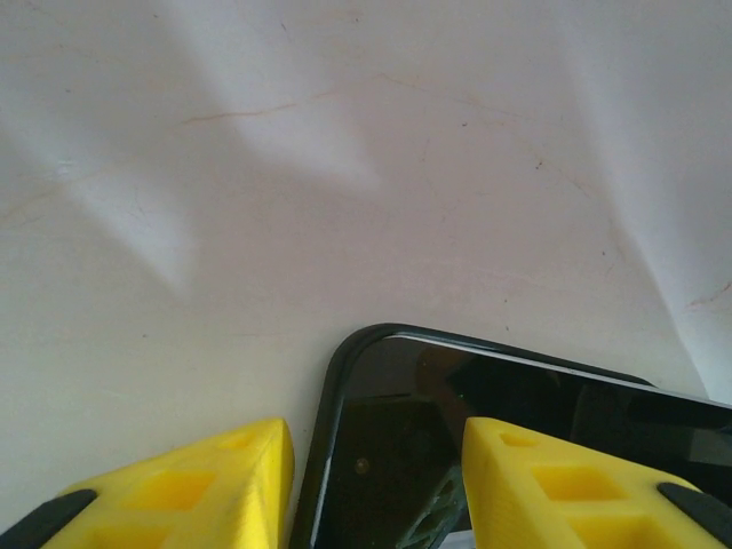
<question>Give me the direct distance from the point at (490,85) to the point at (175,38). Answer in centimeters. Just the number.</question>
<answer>9</answer>
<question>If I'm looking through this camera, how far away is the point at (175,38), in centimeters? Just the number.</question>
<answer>10</answer>
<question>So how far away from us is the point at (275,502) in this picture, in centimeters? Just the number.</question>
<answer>9</answer>
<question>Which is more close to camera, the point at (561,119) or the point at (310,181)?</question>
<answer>point at (310,181)</answer>
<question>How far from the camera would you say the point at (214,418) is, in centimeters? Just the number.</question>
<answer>9</answer>
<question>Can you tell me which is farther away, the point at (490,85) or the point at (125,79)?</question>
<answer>point at (490,85)</answer>
